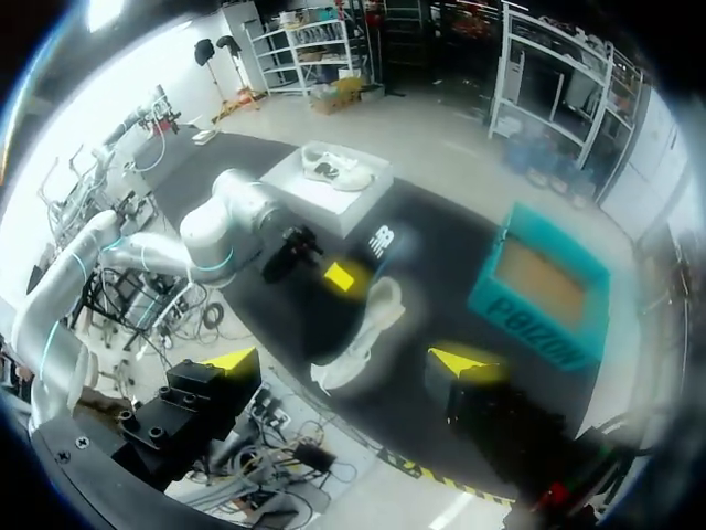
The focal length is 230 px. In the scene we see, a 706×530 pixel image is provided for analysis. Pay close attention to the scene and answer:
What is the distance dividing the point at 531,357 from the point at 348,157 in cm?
85.3

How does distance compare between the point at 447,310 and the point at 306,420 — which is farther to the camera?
the point at 306,420

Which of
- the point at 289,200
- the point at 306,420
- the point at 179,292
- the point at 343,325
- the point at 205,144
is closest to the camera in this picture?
the point at 343,325

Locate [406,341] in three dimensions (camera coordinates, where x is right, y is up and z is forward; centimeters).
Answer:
(14.5, -17.7, 52.3)

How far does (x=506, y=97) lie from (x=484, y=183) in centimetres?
118.9

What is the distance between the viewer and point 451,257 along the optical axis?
2.002 feet

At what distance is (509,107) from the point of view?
1645mm

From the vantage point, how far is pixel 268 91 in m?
3.555

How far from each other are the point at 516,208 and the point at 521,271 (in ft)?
0.606

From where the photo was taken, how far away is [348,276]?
0.342 m

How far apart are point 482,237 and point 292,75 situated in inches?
185.67

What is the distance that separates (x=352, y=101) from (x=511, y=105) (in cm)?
218.6

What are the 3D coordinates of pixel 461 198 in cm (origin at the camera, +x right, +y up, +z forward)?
(97.7, 58.4, 173.1)

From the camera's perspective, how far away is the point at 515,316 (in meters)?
0.418

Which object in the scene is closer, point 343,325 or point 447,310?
point 343,325

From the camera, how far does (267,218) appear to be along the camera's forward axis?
38.8 centimetres

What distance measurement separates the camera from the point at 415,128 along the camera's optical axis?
7.596ft

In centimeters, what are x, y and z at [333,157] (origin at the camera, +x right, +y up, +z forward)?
(-4.3, 38.9, 76.0)

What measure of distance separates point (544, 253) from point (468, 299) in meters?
0.319

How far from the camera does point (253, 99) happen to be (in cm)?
351.1

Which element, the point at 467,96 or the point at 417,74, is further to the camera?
the point at 417,74

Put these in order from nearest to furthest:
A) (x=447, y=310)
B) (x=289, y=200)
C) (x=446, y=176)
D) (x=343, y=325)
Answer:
(x=343, y=325) → (x=447, y=310) → (x=289, y=200) → (x=446, y=176)

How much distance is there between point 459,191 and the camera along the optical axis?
1768mm
